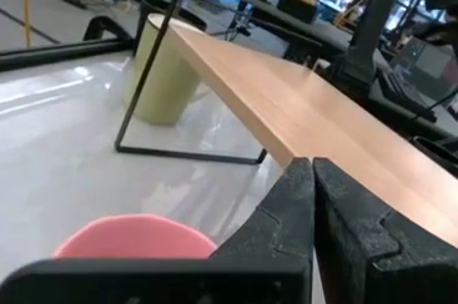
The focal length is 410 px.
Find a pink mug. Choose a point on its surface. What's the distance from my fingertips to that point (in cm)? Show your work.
Where the fingertips would meet: pixel (309, 180), depth ≈ 11.0 cm
Pink mug: pixel (139, 237), depth ≈ 21.1 cm
Ahead = object depth - fingertip depth = 21.1 - 11.0 = 10.1 cm
Right of the fingertips ≈ -8.0 cm
Down from the fingertips ≈ 4.8 cm
Straight-line distance = √(ahead² + right² + down²) = √(10.1² + (-8.0)² + 4.8²) = 13.7 cm
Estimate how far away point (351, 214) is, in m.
0.072
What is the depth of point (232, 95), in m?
0.291
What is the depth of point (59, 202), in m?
0.331
